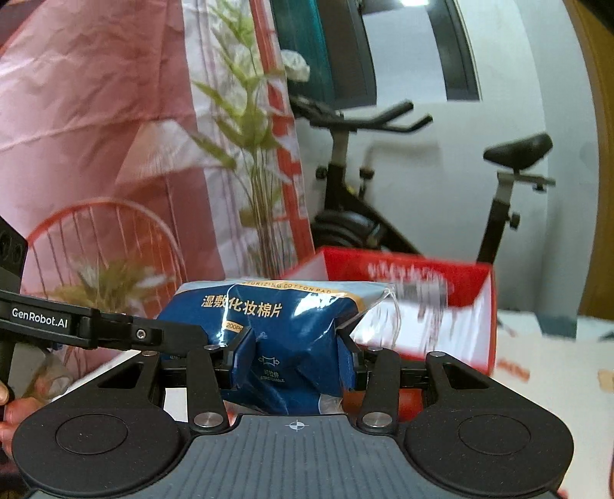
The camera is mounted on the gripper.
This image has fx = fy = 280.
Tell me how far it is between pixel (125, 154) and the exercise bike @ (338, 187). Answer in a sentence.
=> Going straight from pixel (125, 154) to the exercise bike @ (338, 187) covers 73.2cm.
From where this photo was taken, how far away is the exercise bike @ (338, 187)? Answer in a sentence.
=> The z-distance from the camera to the exercise bike @ (338, 187) is 99.9cm.
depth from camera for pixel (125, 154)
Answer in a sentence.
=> The depth of pixel (125, 154) is 46.2cm.
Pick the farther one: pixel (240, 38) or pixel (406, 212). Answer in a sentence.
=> Checking pixel (240, 38) against pixel (406, 212), the farther from the camera turns out to be pixel (406, 212).
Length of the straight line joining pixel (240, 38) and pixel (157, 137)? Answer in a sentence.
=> A string stretched from pixel (240, 38) to pixel (157, 137) would measure 43.0cm.
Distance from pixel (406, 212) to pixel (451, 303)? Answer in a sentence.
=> The actual distance between pixel (451, 303) and pixel (406, 212) is close to 84.1cm.
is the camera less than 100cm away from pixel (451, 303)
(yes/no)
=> yes
